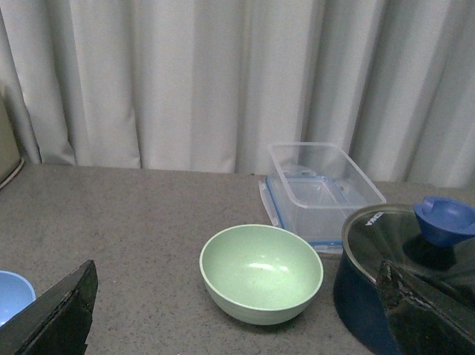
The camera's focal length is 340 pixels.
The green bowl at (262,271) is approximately 5.1 in in width.
